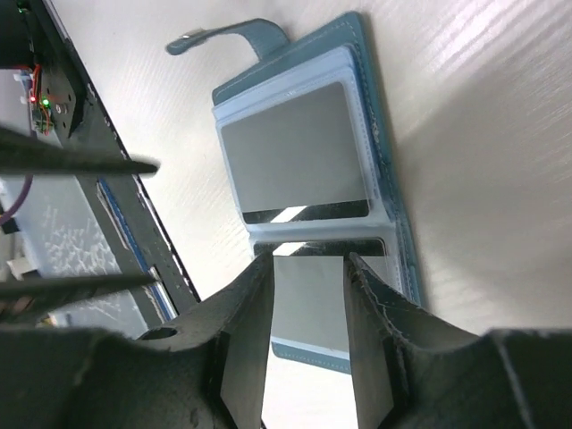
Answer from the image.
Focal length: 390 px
Prompt: farther from camera: point [483, 67] than point [26, 264]? Format: JSON
Response: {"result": false}

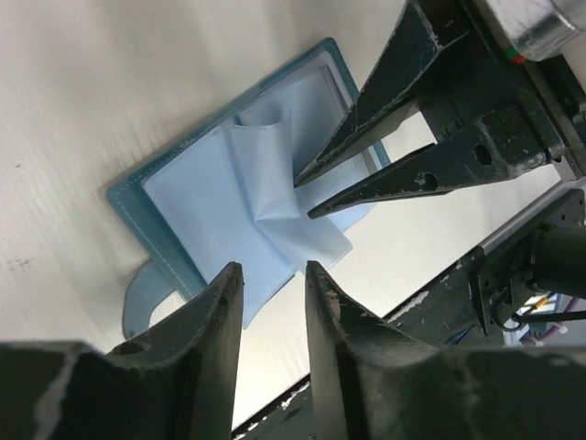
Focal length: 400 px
Prompt: farther from camera: point [278, 290] than point [160, 297]? Format: JSON
Response: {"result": true}

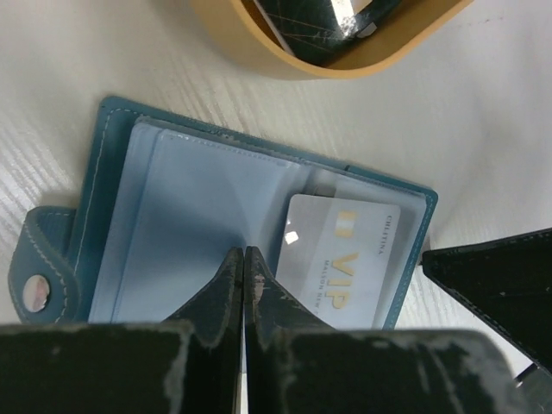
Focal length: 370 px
Prompt: farther from camera: point [373, 305] than point [190, 146]? Format: JSON
Response: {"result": true}

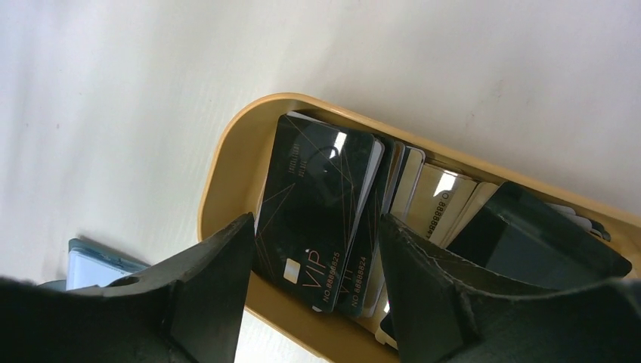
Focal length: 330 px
Prompt: farther from camera: point [128, 14] than point [537, 276]? Format: JSON
Response: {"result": true}

